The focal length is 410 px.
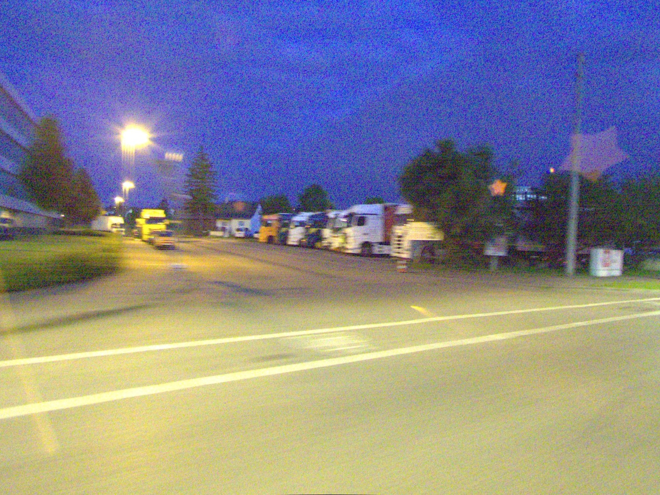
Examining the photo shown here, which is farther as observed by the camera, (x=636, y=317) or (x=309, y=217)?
(x=309, y=217)

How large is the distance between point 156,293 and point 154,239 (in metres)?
27.2

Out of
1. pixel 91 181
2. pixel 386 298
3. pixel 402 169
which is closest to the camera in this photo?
pixel 386 298

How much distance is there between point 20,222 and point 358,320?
51.6 meters

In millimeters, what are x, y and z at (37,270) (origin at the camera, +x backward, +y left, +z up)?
(-9293, 6663, -501)

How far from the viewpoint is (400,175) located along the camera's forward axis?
2120 centimetres

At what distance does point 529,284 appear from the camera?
16.6m

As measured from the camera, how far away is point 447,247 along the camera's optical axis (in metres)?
26.7

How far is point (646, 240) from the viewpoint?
26574 millimetres

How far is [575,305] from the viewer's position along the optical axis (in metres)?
10.9

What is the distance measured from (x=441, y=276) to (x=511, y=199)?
6.20 meters

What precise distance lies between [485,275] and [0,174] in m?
44.8

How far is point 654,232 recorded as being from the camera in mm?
25980

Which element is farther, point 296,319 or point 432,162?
point 432,162

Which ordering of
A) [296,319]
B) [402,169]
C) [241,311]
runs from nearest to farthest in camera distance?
[296,319]
[241,311]
[402,169]

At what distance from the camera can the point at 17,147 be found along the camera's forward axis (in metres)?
44.4

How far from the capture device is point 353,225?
30.4m

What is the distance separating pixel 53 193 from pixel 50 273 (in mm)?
20602

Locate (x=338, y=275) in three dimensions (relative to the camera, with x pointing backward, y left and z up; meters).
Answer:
(-17.06, -0.35, -1.12)

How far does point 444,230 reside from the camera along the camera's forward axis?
20.8 meters

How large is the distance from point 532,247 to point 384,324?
79.8ft

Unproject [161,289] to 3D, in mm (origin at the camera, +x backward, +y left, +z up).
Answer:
(-10759, 4461, -1065)

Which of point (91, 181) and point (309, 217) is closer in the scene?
point (309, 217)
